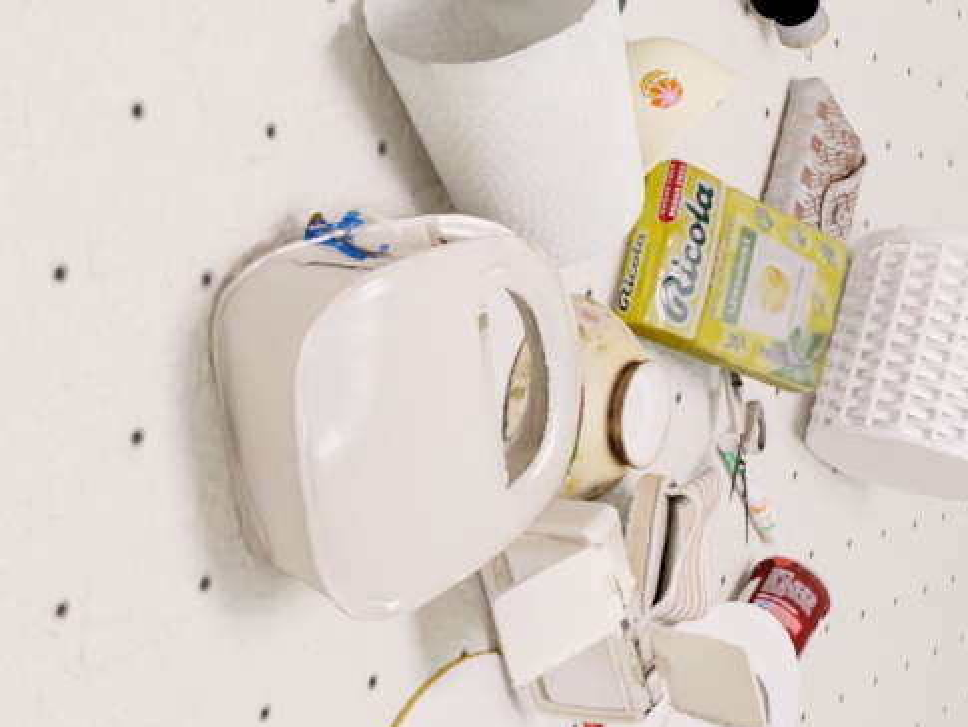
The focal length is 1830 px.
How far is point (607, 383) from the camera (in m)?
1.150
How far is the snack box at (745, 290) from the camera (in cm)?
129.6
